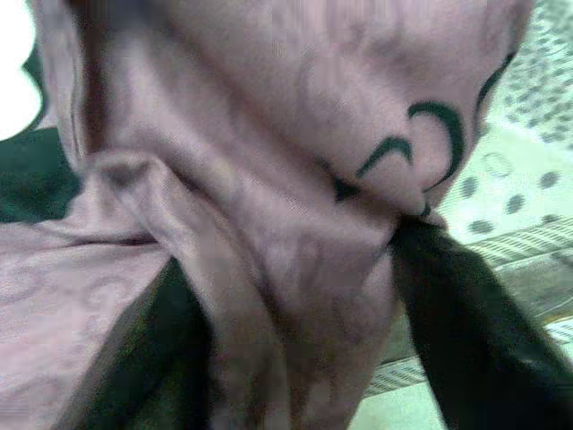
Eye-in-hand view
Seen from the camera, point (x=380, y=335) lies at a depth of 3.9 inches.
Comparing how far point (x=289, y=283) and point (x=172, y=306) are from the camera, the nearer is point (x=172, y=306).
In camera coordinates, point (x=325, y=97) has a depth of 2.8 inches.
The distance from point (x=172, y=306) to point (x=289, y=283) is 1.2 inches.
The segment joining point (x=325, y=97) and point (x=159, y=226) has a length of 1.6 inches.
